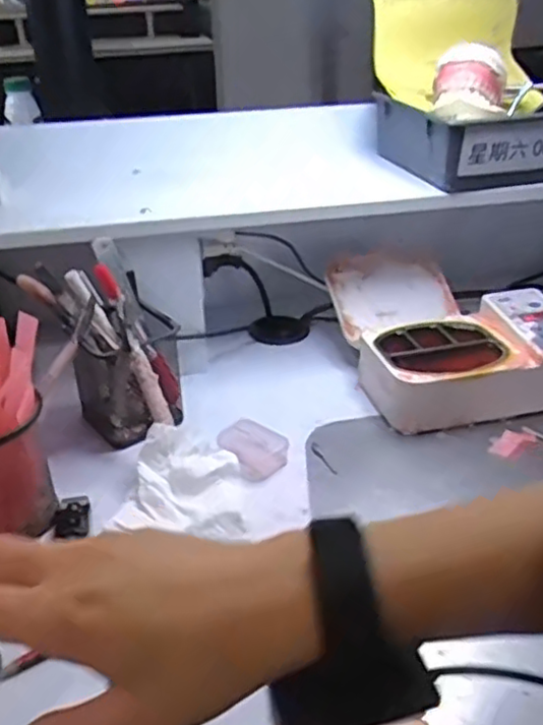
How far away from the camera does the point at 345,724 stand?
0.284 metres

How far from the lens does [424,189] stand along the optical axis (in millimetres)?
692

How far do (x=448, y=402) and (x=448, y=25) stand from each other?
475 millimetres

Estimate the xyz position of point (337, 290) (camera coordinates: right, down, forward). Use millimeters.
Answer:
(69, -76, 733)

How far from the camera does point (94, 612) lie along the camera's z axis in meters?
0.254

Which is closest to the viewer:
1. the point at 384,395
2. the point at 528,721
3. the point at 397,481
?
the point at 528,721

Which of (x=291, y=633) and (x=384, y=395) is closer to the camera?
(x=291, y=633)

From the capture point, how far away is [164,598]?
10.14 inches

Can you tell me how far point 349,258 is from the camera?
0.772 metres

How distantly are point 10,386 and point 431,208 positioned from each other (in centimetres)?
42.3

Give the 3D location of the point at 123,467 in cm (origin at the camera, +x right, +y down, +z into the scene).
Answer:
(-12.1, 8.6, 56.5)

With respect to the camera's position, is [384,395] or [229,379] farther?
[229,379]

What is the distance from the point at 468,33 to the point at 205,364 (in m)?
0.503

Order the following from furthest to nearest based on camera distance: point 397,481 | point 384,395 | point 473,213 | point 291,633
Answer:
point 473,213, point 384,395, point 397,481, point 291,633

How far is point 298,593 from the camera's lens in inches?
9.98

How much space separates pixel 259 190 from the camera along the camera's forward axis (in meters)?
0.810

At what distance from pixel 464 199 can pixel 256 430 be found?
303 mm

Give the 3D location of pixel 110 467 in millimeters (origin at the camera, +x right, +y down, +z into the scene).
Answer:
(-133, 87, 570)

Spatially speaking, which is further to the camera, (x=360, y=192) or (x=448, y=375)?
(x=360, y=192)

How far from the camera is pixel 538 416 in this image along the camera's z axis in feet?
2.028

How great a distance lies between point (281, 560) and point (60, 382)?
48.1 cm

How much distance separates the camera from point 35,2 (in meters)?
0.796

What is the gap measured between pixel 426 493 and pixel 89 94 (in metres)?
0.651
